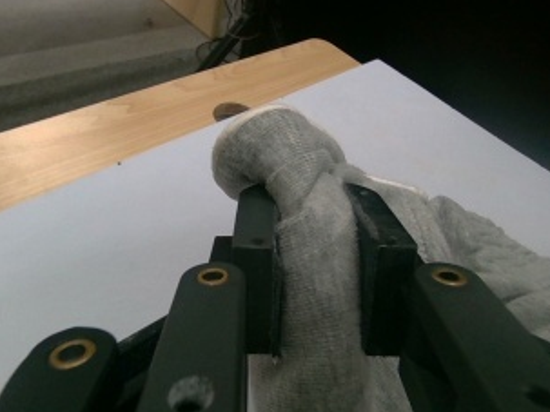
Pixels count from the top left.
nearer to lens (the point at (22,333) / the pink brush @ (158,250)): Can't see any pink brush
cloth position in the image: (298,200)
